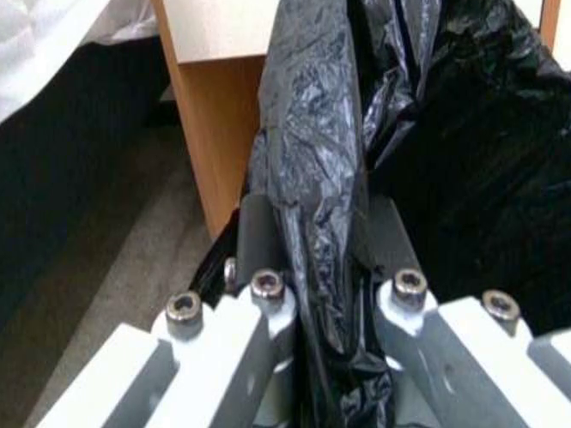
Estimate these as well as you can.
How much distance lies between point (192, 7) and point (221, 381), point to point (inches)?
Estimated: 16.2 inches.

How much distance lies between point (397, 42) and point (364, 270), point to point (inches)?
Estimated: 2.1 inches.

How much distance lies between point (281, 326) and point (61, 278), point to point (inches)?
Estimated: 28.6 inches.

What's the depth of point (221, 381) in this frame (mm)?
Approximately 72 millimetres.

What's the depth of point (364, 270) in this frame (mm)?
The depth is 101 millimetres.

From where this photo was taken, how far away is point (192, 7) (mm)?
Looks like 429 millimetres.

